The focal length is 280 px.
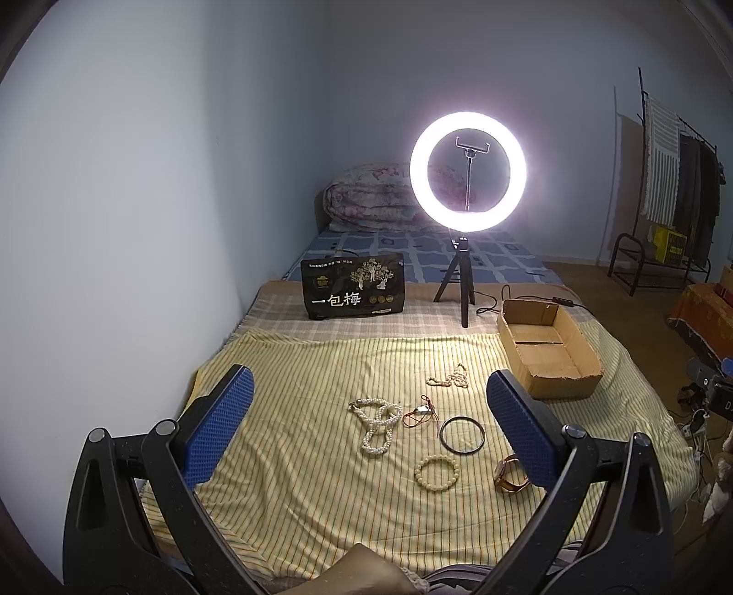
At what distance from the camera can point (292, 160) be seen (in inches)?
38.94

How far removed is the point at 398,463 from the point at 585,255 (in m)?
2.337

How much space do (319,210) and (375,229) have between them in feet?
0.988

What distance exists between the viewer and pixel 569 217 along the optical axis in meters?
1.692

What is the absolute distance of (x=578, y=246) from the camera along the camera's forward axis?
1781 mm

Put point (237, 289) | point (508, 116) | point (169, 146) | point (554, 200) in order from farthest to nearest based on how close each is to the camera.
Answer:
1. point (554, 200)
2. point (508, 116)
3. point (237, 289)
4. point (169, 146)

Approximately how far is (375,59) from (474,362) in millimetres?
1778

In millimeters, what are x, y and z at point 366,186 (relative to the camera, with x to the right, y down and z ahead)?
(-3, -483, 1268)

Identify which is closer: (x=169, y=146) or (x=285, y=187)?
(x=169, y=146)

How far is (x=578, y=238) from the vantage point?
1750 millimetres

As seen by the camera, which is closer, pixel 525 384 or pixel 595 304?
pixel 525 384

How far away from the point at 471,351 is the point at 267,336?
432 mm

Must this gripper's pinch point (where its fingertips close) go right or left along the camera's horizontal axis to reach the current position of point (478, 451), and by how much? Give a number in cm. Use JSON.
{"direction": "right", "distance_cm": 16.3}

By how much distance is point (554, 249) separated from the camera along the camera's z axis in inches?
71.96

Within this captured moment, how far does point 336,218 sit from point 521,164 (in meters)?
0.968

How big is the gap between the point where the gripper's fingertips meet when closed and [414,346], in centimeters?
45.3

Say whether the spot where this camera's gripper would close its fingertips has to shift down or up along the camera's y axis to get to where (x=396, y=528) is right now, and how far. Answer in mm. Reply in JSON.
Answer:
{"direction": "down", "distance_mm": 255}

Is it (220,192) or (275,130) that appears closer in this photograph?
(220,192)

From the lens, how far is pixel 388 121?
5.014 feet

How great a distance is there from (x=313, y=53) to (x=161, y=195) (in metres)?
1.268

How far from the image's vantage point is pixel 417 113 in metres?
1.491

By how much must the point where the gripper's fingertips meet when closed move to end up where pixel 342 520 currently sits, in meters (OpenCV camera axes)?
(-0.030, 0.250, 0.130)

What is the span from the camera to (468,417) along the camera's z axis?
1.300ft

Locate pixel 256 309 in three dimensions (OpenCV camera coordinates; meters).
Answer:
(-0.289, 0.053, 0.701)

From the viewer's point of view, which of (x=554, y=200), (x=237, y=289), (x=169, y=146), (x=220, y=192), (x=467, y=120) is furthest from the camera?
(x=554, y=200)

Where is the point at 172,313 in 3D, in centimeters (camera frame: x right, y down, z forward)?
(-34.5, 4.2, 41.4)

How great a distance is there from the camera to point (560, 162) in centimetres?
151.7
